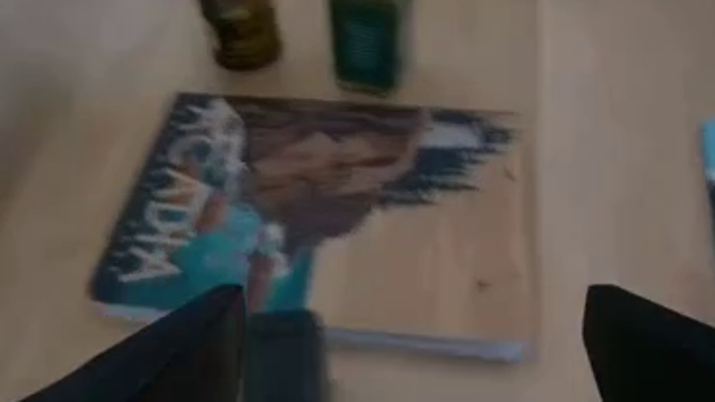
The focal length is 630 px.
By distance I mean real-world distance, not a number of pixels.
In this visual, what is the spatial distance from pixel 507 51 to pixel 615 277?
0.574ft

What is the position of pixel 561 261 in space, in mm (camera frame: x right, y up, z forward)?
(108, -32, 331)

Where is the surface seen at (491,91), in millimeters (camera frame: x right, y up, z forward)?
(86, 70, 401)

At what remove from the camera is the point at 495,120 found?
38.5cm

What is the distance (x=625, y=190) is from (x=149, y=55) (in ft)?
1.05

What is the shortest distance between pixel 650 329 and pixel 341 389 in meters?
0.23

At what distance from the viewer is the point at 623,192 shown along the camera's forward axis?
35.4 centimetres

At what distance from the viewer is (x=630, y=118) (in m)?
0.39

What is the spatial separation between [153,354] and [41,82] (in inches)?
16.00

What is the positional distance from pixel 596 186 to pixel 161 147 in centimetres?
25.5

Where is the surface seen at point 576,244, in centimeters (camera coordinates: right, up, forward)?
(11.8, -2.3, 33.6)

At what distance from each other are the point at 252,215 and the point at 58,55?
0.690ft

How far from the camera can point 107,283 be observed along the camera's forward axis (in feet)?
1.03

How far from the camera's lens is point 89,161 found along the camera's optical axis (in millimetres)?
383

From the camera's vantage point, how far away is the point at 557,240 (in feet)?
1.11

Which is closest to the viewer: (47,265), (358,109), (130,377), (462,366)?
(130,377)

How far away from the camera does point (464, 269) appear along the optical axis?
31.4 centimetres

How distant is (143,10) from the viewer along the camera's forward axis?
46.0 centimetres

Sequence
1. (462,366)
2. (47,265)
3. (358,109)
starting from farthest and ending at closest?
(358,109) → (47,265) → (462,366)

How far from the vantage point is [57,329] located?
0.32 m

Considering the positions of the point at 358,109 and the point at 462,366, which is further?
the point at 358,109

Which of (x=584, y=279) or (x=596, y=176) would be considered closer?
(x=584, y=279)

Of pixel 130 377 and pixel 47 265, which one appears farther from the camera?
pixel 47 265
